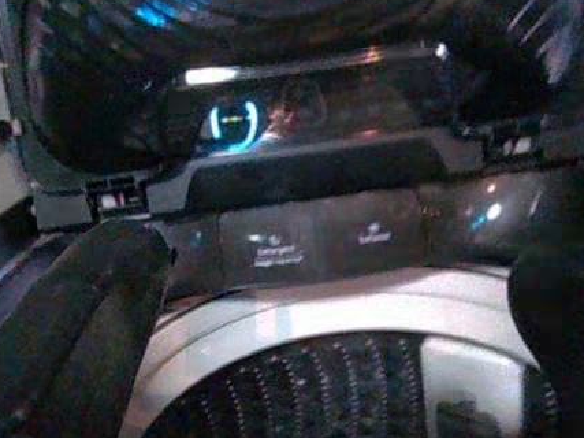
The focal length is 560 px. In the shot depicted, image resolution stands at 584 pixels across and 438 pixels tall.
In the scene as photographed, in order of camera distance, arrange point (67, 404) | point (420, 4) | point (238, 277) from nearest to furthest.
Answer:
point (67, 404), point (420, 4), point (238, 277)

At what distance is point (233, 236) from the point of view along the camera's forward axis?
1.454ft

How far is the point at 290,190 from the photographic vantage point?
1.416 feet

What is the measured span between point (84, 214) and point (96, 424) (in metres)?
0.393

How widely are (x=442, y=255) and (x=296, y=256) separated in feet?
0.380

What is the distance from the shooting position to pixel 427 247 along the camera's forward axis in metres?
0.435

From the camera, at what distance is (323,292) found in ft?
1.518

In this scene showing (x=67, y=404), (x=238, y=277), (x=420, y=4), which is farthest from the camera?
(x=238, y=277)

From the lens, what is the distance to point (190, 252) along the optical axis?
44.7cm

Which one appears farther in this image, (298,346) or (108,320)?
(298,346)

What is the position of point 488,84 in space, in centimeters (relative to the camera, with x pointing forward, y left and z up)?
(39.2, -14.0, 9.6)

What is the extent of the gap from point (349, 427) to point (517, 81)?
35.2cm

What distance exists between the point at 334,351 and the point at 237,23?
287 millimetres

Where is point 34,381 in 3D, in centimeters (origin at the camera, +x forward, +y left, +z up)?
(6.0, 2.8, -1.7)

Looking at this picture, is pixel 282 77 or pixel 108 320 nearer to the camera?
pixel 108 320

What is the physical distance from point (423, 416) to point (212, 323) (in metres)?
0.230

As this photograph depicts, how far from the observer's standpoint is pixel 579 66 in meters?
0.392

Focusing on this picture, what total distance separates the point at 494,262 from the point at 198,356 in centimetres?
25.7

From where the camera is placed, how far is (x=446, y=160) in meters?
0.417

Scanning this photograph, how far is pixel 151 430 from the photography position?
0.461m

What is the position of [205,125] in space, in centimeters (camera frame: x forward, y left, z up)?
(41.4, 6.4, 7.0)

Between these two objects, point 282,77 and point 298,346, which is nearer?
point 282,77

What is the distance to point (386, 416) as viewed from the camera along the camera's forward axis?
0.535 metres
